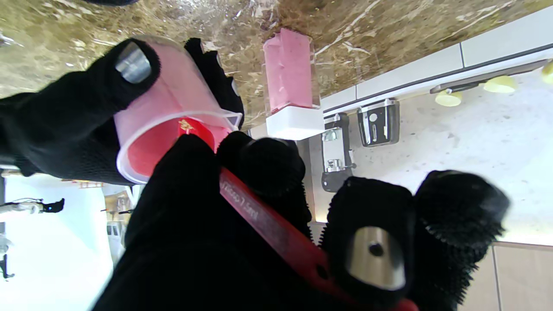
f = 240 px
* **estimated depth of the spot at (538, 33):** 0.39 m
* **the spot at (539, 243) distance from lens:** 0.38 m
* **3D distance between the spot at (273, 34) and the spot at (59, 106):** 0.27 m
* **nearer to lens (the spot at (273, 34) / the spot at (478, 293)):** The spot at (273, 34)
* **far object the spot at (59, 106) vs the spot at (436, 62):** The spot at (436, 62)
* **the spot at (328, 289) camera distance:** 0.06 m
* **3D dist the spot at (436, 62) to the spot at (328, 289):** 0.59 m
